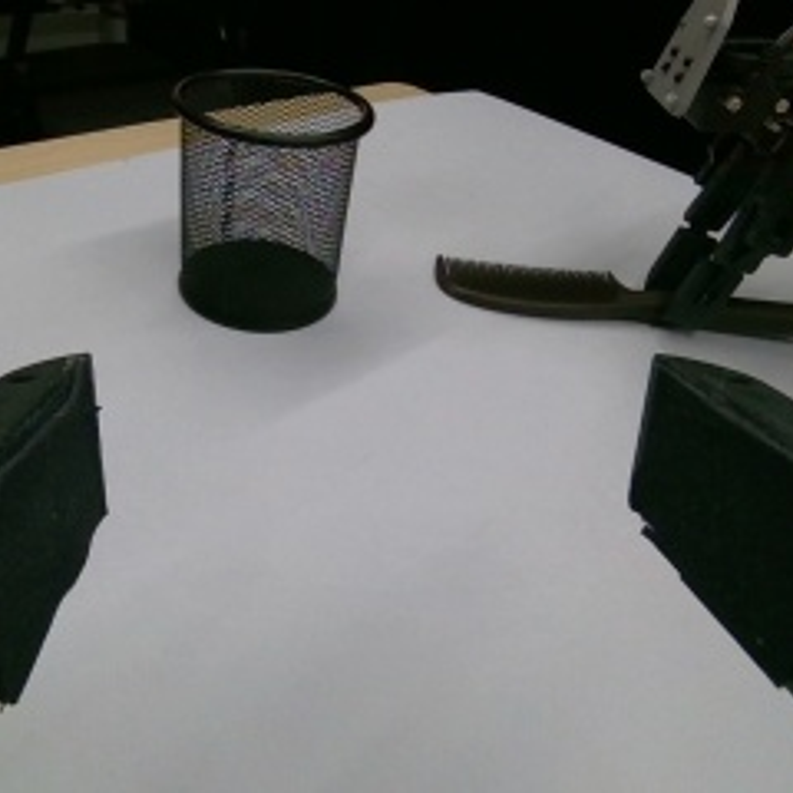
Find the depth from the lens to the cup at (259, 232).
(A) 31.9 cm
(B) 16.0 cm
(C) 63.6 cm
(A) 31.9 cm
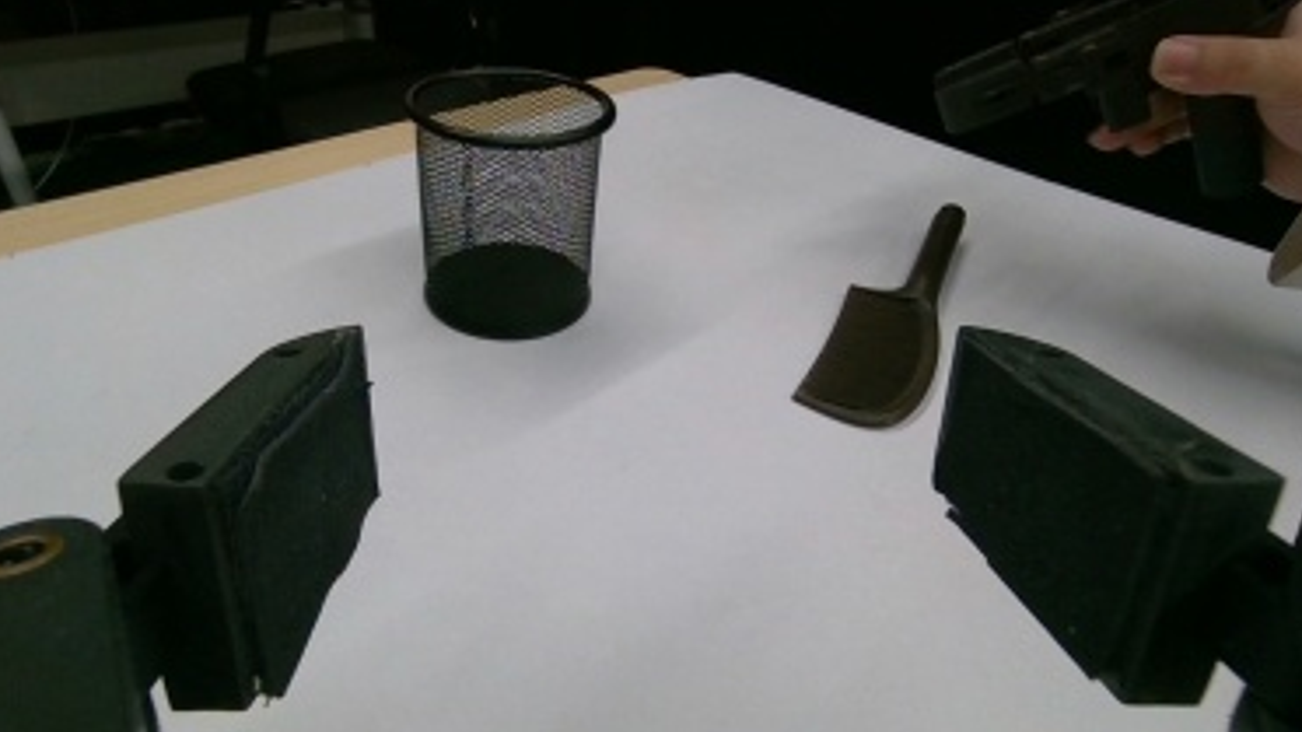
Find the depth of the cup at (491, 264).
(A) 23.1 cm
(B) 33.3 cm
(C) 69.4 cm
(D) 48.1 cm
(B) 33.3 cm
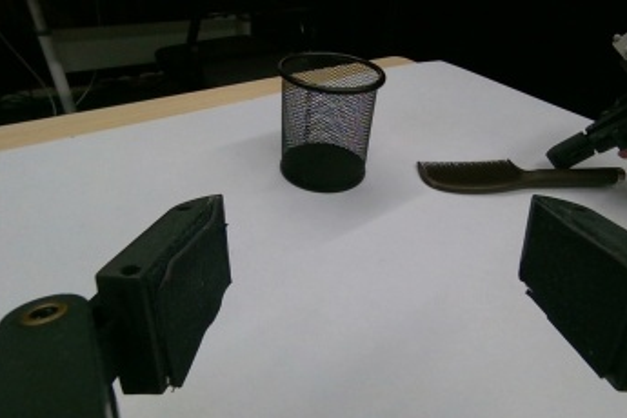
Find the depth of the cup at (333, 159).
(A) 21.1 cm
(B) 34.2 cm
(B) 34.2 cm
